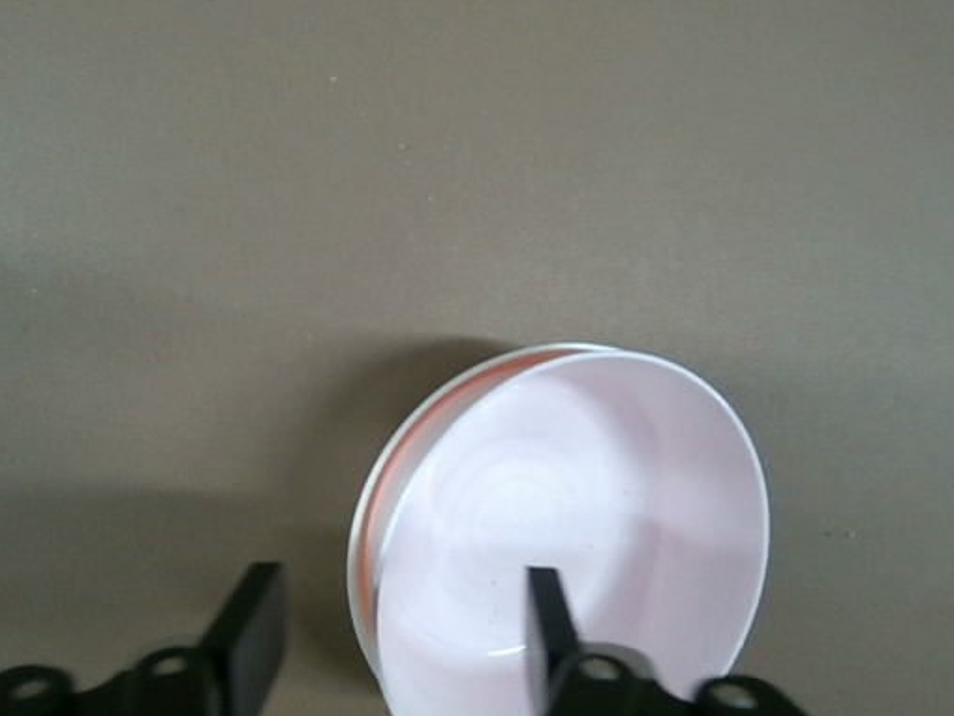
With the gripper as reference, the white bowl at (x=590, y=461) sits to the right.
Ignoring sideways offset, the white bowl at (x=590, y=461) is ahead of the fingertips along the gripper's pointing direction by 7 cm.
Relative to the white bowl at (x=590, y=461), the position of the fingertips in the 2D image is lower.
